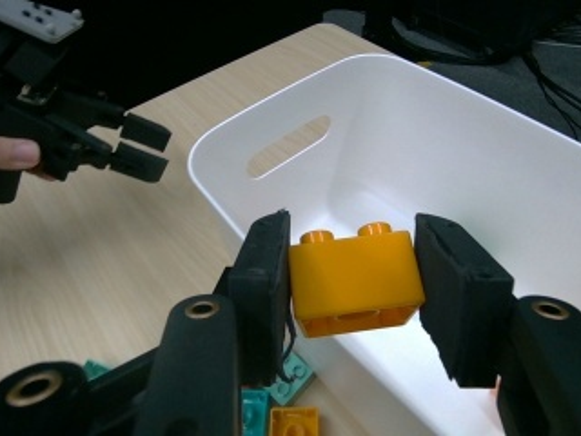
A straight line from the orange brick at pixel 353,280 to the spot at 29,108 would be 292 mm long.
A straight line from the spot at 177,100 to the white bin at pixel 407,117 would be 338 mm long.
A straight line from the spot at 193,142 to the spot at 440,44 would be 1565 mm long.
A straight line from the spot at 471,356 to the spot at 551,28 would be 2151 mm long.
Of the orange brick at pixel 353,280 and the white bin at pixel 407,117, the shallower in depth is the orange brick.
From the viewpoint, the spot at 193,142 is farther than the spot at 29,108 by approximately 191 mm.
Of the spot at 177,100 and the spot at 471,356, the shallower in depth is the spot at 471,356.
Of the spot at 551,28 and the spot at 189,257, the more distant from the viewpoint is the spot at 551,28.
